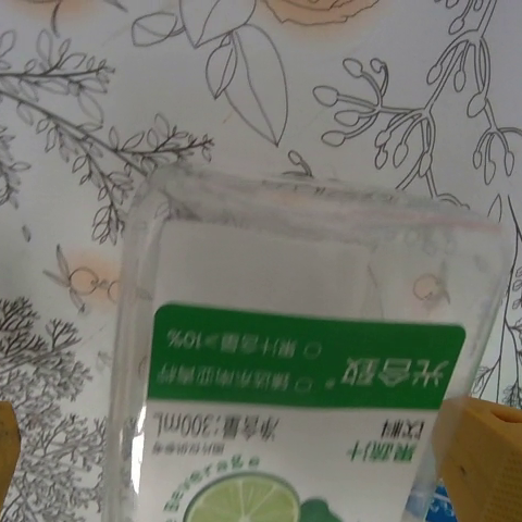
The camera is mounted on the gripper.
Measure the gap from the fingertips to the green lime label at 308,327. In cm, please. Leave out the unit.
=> 3.8
